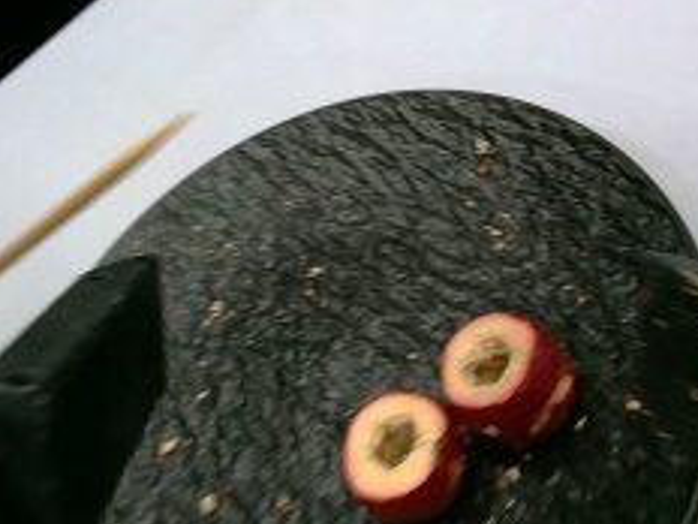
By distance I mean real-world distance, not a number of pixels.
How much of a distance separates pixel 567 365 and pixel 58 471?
11.9 cm

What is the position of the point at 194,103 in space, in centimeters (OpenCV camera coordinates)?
(-8.3, -8.5, 34.6)

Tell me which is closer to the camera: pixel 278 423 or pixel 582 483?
pixel 582 483

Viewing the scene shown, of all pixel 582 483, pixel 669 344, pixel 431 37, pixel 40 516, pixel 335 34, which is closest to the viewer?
pixel 40 516

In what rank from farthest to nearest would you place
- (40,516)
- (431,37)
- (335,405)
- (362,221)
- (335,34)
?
1. (335,34)
2. (431,37)
3. (362,221)
4. (335,405)
5. (40,516)

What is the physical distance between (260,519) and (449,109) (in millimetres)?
144

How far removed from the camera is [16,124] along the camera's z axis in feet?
1.382

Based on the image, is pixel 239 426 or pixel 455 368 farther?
pixel 239 426

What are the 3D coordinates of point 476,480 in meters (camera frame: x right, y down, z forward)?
(0.030, 0.052, 0.158)

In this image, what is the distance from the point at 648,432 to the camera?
14.2cm

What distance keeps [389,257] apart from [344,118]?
0.214ft

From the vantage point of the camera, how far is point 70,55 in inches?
18.11

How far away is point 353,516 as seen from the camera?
0.165 meters

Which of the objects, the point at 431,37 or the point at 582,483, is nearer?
the point at 582,483

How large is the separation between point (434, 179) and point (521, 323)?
77 mm

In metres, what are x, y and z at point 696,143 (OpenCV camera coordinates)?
(0.109, -0.037, 0.203)

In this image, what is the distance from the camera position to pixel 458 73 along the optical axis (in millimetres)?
271

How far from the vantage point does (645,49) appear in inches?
9.29

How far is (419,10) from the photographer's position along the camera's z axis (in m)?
0.313

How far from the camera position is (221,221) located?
248 millimetres

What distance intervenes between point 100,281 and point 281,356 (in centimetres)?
12.4

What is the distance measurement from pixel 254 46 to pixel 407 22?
0.094 metres

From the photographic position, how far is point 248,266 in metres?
0.234
